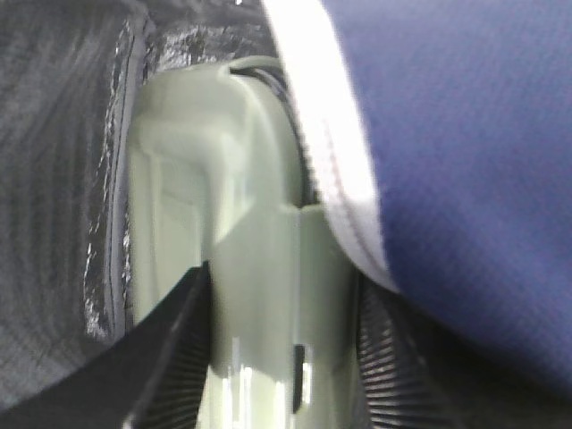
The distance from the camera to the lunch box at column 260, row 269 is 9.8 cm.
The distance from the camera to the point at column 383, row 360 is 8.9 cm.
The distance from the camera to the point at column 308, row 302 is 9.5 cm.
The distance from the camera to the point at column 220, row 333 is 10.9 cm.
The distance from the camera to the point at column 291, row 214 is 9.1 cm.
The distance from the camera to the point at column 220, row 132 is 10.5 cm.
